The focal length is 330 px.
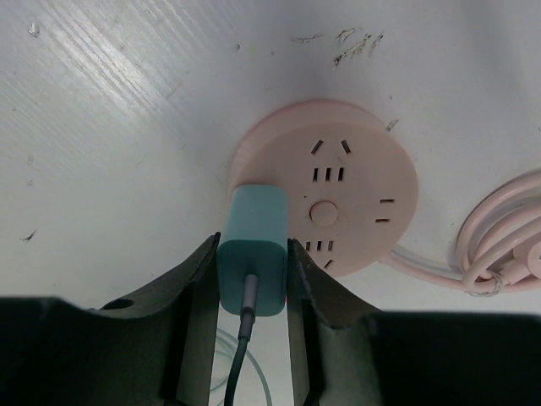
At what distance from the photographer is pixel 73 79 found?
0.155 meters

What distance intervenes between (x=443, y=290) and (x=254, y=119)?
20.2 centimetres

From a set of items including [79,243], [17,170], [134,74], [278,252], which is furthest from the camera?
[79,243]

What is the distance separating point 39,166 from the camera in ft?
0.583

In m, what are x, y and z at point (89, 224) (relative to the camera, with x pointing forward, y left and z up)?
(0.201, 0.110, -0.012)

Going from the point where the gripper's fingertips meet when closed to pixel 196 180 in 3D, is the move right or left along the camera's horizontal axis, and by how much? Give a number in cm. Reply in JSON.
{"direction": "left", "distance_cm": 3.6}

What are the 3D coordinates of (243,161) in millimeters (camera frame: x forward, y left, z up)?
(167, 13, 22)

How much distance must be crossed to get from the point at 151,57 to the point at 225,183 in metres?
0.074

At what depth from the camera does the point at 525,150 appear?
0.192 meters

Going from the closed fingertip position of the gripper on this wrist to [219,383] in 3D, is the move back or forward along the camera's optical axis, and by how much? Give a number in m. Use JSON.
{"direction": "back", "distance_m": 0.083}

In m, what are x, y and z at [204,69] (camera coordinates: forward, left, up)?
(0.157, 0.031, 0.064)

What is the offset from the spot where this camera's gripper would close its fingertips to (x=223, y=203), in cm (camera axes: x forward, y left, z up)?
(5.0, 2.2, 1.9)

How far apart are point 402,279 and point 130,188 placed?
20.0 cm

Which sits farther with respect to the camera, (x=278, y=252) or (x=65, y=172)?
(x=65, y=172)

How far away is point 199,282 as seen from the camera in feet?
0.312

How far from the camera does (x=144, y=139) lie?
174mm

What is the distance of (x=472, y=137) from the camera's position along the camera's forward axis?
0.608ft

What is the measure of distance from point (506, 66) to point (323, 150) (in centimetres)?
10.3

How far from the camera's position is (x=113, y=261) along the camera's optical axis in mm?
219

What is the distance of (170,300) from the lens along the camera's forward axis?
7.7 centimetres

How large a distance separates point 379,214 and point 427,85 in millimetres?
71

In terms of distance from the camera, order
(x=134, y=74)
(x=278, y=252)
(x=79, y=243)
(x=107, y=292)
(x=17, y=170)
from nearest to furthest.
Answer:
(x=278, y=252) < (x=134, y=74) < (x=17, y=170) < (x=79, y=243) < (x=107, y=292)

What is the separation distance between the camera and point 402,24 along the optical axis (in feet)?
0.496

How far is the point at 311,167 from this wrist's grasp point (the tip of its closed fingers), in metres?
0.048

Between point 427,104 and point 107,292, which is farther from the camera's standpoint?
point 107,292

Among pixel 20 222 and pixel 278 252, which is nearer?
pixel 278 252

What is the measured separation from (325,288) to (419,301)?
0.206 m
